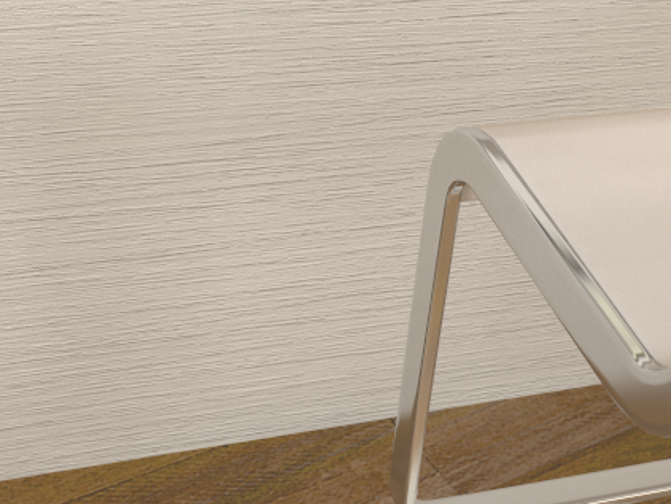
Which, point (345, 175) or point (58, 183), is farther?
point (345, 175)

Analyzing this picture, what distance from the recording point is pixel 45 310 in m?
1.59

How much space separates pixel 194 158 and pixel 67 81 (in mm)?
167

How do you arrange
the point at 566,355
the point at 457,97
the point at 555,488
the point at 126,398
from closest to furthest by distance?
the point at 555,488 → the point at 457,97 → the point at 126,398 → the point at 566,355

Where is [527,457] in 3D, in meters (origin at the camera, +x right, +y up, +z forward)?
(0.25, -0.27, 1.81)

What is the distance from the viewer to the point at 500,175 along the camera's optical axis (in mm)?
966

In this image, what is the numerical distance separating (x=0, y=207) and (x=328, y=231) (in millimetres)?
376

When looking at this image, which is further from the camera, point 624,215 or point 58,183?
point 58,183

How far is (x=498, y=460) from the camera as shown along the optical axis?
1.81 m

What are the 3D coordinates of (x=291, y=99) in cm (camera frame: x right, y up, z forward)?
(-5, 16, 153)

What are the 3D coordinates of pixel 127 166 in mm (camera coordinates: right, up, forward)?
(-220, 90, 1512)

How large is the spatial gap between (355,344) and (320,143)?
1.00 feet

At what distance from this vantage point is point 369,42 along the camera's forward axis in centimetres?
152

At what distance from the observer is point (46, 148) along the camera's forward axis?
1.47m

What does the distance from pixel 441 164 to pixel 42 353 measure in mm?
715

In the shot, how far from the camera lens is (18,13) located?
1378 mm

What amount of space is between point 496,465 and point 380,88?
537 millimetres

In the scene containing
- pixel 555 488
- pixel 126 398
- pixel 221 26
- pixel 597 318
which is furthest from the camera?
pixel 126 398

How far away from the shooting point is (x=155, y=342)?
1.66m

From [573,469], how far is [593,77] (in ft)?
1.67

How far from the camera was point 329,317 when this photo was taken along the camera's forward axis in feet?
5.65

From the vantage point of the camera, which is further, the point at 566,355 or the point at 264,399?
the point at 566,355

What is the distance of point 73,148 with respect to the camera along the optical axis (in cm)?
148
